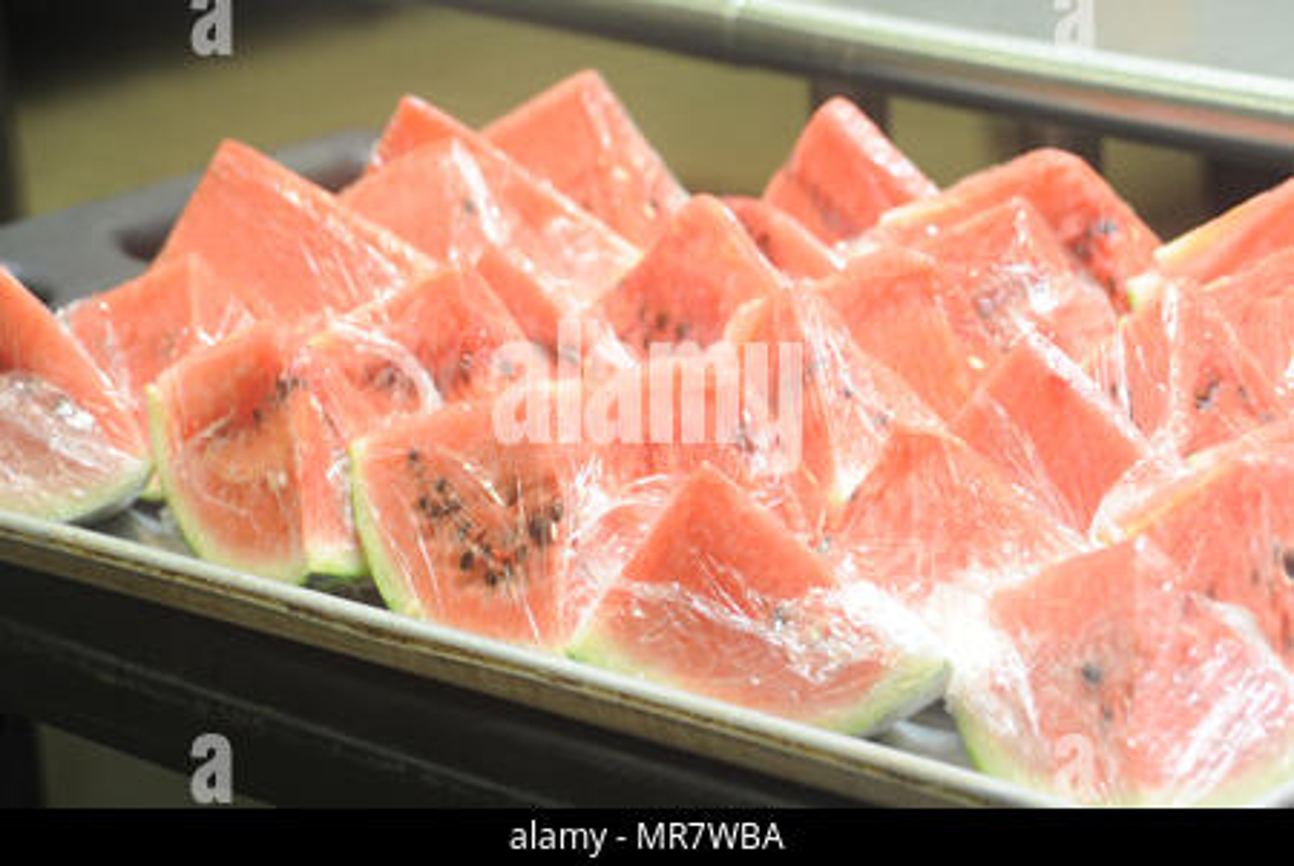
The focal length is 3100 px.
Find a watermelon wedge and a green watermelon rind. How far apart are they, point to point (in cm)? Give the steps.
Watermelon wedge: at (757, 620), depth ≈ 121.2 cm
Green watermelon rind: at (846, 720), depth ≈ 117.8 cm
Offset in the image plane ≈ 4.9 cm
Depth offset = 121.2 - 117.8 = 3.4 cm
Distance = √(offset in the image plane² + depth offset²) = √(4.9² + 3.4²) = 6.0 cm
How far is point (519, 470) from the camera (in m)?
1.293
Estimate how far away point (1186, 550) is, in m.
1.176
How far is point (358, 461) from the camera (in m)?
1.328
